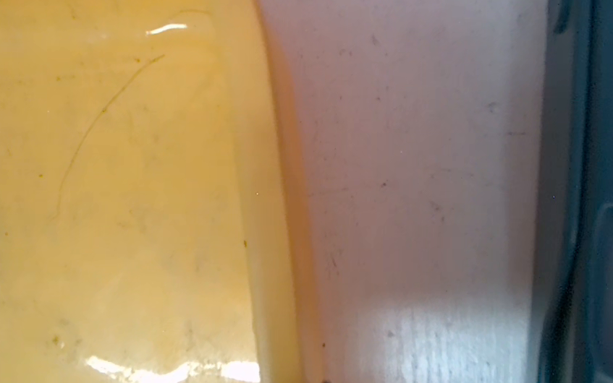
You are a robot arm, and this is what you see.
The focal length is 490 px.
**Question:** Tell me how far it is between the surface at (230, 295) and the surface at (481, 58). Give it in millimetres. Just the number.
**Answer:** 100

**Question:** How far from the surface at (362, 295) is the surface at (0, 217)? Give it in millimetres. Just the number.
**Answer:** 128

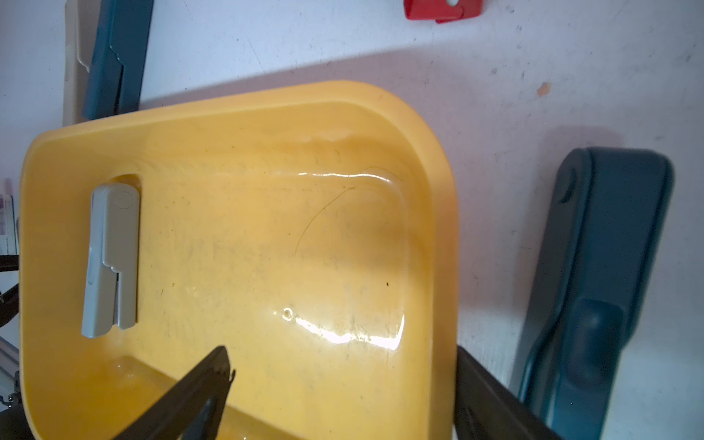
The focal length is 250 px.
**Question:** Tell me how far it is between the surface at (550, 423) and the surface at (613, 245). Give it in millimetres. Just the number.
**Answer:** 74

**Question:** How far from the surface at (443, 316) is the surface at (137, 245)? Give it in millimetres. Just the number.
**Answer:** 302

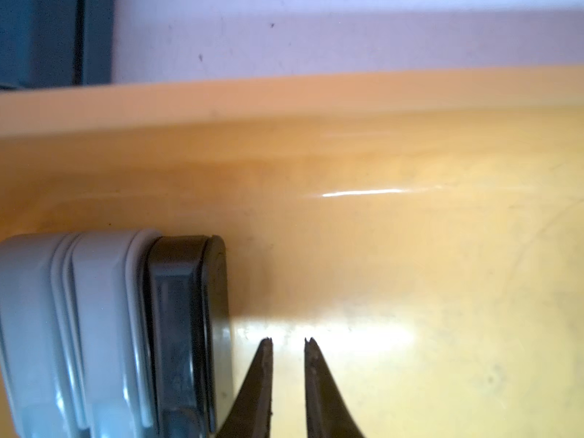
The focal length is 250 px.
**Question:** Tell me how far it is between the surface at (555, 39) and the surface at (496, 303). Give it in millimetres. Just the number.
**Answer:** 121

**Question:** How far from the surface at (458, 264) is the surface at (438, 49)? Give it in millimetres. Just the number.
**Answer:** 97

